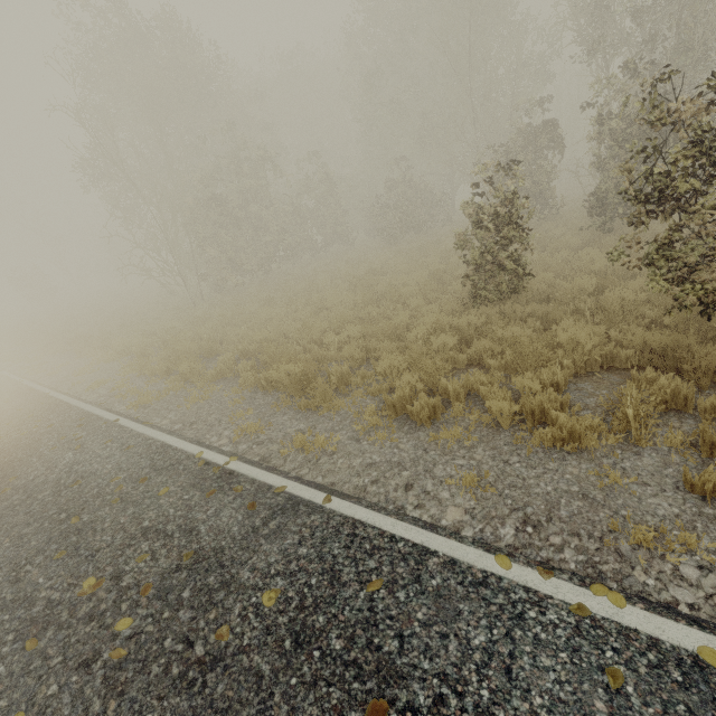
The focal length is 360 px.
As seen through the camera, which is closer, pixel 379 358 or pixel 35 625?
pixel 35 625

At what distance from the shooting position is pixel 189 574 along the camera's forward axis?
3.48 metres

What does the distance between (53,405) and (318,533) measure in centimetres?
922

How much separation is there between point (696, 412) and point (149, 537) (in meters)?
6.50

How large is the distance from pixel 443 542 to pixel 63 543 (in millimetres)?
4439

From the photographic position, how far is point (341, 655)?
8.44 ft

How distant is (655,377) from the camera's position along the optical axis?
4.78 meters

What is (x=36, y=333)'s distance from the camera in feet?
68.6

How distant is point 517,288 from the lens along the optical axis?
25.2 ft

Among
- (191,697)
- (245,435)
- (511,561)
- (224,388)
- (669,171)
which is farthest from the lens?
(224,388)

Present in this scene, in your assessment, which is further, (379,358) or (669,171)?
(379,358)

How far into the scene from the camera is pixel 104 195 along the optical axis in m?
20.8

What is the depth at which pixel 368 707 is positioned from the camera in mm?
2254

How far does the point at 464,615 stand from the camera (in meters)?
2.65

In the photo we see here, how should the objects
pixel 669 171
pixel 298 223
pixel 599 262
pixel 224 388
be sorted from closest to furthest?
1. pixel 669 171
2. pixel 224 388
3. pixel 599 262
4. pixel 298 223

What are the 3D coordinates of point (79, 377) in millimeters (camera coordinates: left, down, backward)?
(9021, 635, -11617)

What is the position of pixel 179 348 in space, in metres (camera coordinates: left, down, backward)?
(4.91, -0.26, -9.86)

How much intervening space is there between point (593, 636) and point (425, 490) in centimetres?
188

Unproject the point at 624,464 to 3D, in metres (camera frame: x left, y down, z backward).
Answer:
(-2.81, 1.12, -3.77)

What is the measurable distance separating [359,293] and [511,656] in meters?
9.96

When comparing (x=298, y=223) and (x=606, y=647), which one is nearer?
(x=606, y=647)

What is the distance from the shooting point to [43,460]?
20.9 feet

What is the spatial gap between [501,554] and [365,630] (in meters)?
1.30
